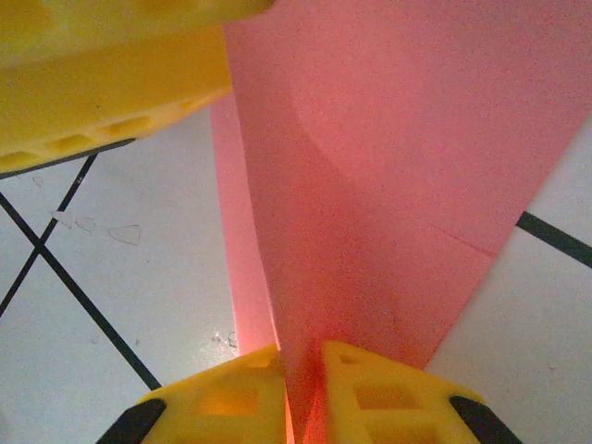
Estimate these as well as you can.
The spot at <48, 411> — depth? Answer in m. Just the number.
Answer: 0.130
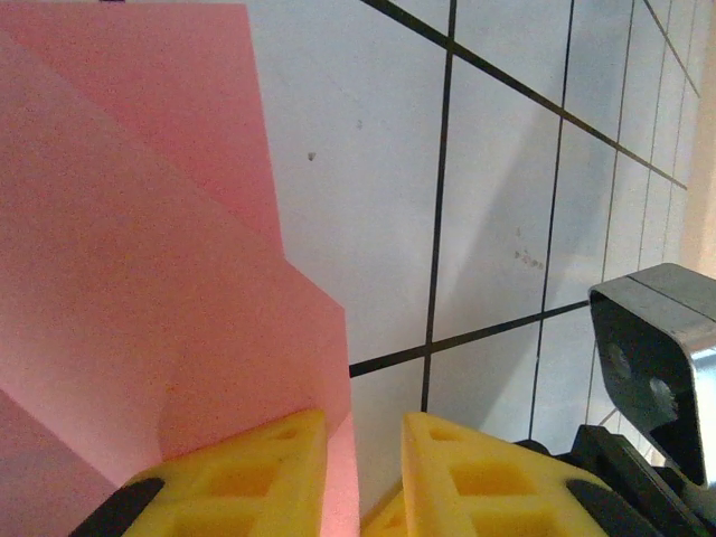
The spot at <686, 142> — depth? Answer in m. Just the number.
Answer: 0.463
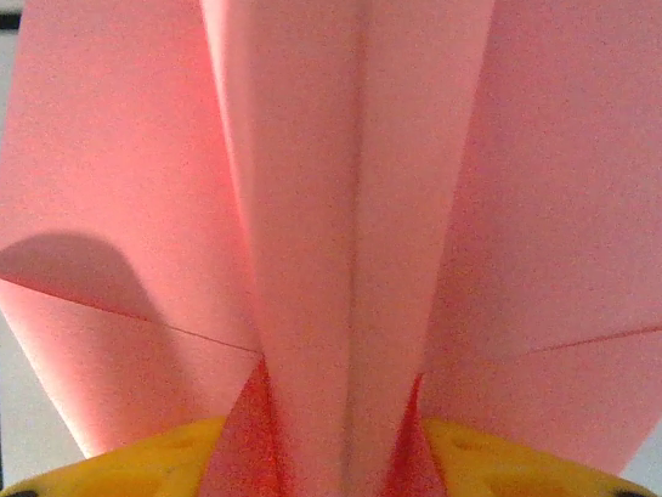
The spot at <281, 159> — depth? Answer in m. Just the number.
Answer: 0.081
